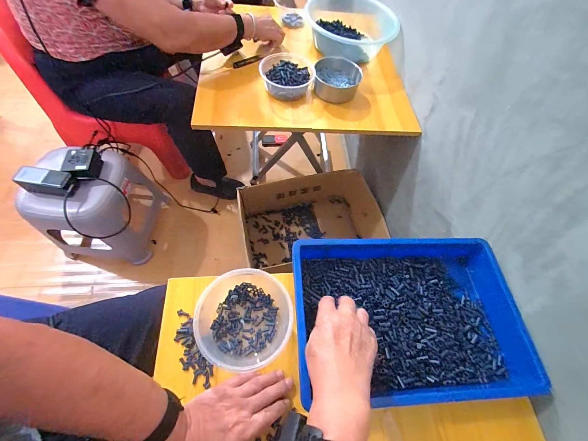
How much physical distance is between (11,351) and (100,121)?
915 millimetres

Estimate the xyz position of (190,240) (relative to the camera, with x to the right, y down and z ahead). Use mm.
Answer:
(-422, 83, 1066)

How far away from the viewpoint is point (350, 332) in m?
0.321

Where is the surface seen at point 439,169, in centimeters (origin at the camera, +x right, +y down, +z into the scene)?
(35.6, -12.4, 63.9)

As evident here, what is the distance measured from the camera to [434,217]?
64.4 cm

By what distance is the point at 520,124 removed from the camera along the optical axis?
435 mm

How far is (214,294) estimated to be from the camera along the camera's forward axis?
44.7 centimetres

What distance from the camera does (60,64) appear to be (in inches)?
30.16

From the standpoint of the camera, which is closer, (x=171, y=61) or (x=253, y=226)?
(x=171, y=61)

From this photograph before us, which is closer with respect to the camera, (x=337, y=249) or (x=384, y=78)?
(x=337, y=249)

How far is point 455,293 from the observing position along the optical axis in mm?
483

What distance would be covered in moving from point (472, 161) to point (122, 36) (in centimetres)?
93.5

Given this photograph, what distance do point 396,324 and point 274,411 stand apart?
9.06 inches

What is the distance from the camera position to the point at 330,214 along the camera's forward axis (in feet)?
3.753

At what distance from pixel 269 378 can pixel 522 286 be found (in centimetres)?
43.8

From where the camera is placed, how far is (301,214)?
1124 mm

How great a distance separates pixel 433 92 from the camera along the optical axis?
662 millimetres

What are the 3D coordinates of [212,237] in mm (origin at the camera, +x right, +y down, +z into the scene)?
(-338, 69, 1085)

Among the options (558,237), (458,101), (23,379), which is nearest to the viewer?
(23,379)

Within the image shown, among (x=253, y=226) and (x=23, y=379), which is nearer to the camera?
(x=23, y=379)

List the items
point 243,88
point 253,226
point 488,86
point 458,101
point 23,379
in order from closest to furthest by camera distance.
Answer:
point 23,379, point 488,86, point 458,101, point 243,88, point 253,226

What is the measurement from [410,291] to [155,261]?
0.915m

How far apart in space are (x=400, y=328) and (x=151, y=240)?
0.960 meters
